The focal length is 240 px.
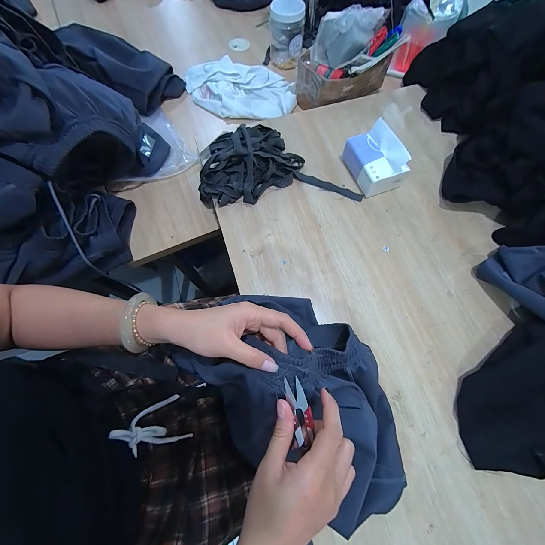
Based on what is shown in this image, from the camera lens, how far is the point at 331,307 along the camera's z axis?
1.434 ft

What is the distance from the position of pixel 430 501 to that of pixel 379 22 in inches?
36.99

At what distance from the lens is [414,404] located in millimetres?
389

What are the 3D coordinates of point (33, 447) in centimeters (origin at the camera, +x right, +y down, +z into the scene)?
(-21.6, 15.8, 21.7)

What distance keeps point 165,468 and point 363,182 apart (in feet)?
1.92

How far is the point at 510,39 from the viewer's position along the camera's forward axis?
1.547 feet

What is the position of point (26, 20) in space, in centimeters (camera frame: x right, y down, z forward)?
(-48.4, -49.6, 47.3)

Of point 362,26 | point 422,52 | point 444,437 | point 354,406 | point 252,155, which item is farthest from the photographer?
point 422,52

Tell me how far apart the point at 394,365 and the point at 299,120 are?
22.57 inches

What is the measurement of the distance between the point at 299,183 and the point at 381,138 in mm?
178

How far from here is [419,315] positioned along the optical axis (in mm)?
436

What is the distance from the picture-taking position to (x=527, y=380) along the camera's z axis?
0.37 metres

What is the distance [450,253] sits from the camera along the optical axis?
0.48m

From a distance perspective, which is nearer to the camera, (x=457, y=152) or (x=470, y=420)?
(x=470, y=420)

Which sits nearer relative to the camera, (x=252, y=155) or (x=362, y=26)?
(x=252, y=155)

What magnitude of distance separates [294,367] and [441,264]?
0.39m

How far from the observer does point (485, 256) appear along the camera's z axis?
1.544ft

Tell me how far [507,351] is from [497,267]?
0.15 meters

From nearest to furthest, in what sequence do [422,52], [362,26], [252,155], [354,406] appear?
[354,406], [252,155], [362,26], [422,52]

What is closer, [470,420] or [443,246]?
[470,420]

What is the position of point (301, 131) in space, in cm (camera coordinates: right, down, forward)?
(6.9, -33.3, 56.8)

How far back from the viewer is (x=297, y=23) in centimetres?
62.8

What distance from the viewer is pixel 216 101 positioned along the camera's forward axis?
645 mm
